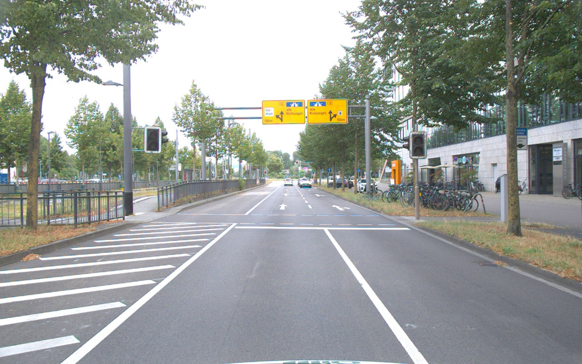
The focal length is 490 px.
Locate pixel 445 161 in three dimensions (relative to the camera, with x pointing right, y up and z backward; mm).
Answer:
(17911, 2017, -58516)

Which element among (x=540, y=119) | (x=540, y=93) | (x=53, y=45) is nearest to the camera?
(x=53, y=45)

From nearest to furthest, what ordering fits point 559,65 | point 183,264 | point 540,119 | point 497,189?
point 183,264 → point 559,65 → point 540,119 → point 497,189

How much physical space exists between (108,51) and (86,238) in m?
4.21

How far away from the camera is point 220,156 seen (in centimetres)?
4231

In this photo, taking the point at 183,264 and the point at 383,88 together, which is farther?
the point at 383,88

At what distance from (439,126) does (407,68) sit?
382cm

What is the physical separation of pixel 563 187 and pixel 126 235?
27031 mm

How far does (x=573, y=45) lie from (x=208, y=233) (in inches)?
387

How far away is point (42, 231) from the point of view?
1181 centimetres

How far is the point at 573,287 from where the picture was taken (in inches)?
283

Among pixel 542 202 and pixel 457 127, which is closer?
pixel 457 127

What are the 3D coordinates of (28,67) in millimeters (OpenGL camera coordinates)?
(-5937, 2352, -10876)

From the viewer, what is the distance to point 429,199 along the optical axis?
22367mm

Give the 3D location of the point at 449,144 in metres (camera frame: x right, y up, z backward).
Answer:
(17.87, 3.82, -56.95)

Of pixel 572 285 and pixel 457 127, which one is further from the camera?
pixel 457 127

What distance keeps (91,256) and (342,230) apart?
733 cm

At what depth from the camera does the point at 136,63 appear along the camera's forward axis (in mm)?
11089

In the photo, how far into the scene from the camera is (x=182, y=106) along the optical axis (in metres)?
31.6

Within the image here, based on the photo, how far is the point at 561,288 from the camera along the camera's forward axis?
708 centimetres

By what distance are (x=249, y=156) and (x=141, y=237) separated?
60629 millimetres

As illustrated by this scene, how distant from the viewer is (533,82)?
13.2 metres

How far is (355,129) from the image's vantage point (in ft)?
140
